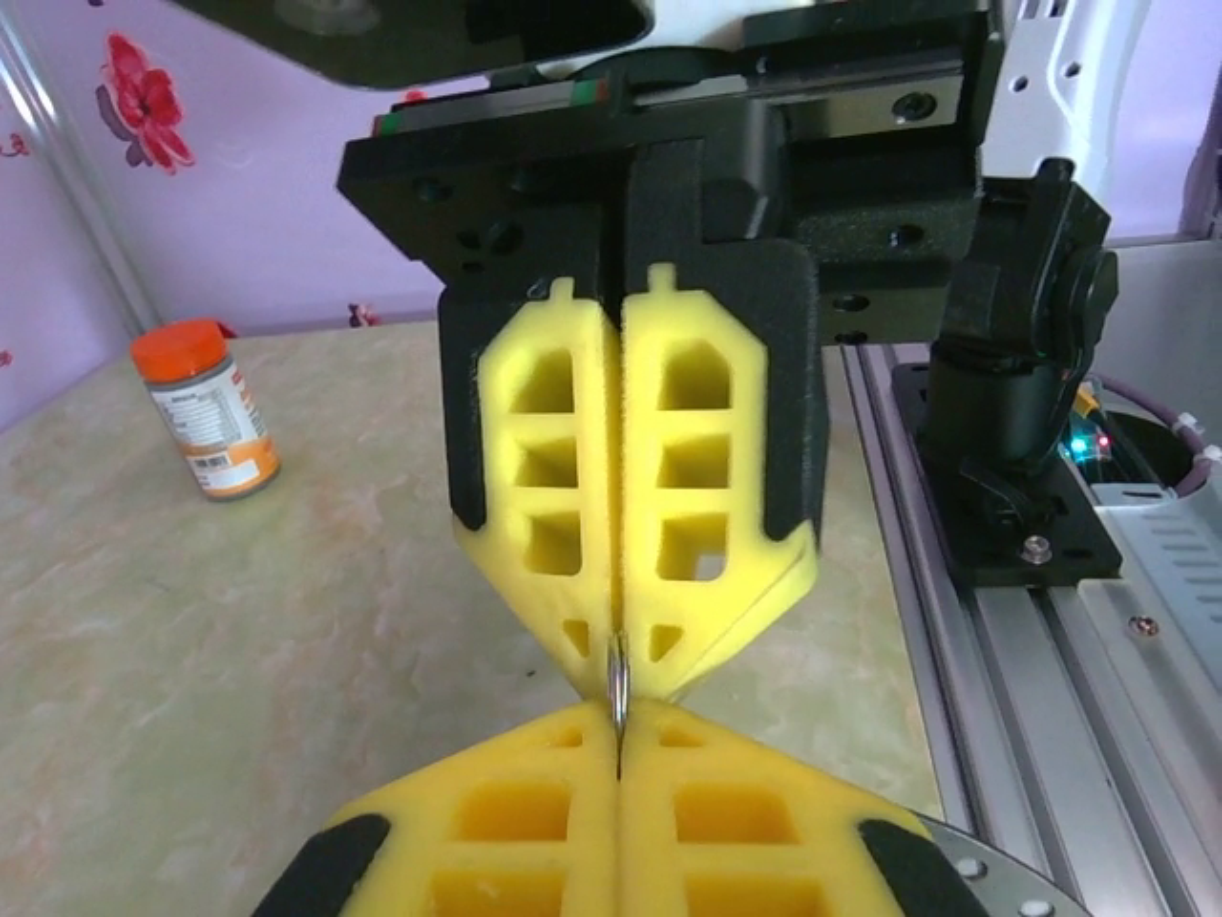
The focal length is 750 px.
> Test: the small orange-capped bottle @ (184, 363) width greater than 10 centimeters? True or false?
False
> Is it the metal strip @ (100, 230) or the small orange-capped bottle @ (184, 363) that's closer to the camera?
It looks like the small orange-capped bottle is nearer.
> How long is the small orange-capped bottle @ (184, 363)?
My estimate is 116 millimeters.
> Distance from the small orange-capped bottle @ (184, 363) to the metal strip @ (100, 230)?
~444 millimeters
